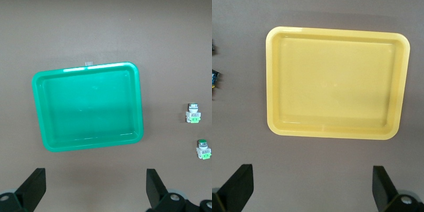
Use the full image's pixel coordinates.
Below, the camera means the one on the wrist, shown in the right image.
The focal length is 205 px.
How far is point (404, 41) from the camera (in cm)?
46.9
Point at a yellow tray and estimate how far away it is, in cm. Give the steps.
Position in the image: (338, 83)
Edge pixels: (266, 80), (404, 87)
Apparent size = √((404 - 266)² + (87 - 80)²) = 138 px
Real size ≈ 33.4 cm
Distance from the camera = focal length · real size / apparent size = 205 · 33.4 / 138 = 49.6 cm
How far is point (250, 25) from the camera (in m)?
0.48
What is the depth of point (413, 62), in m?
0.51
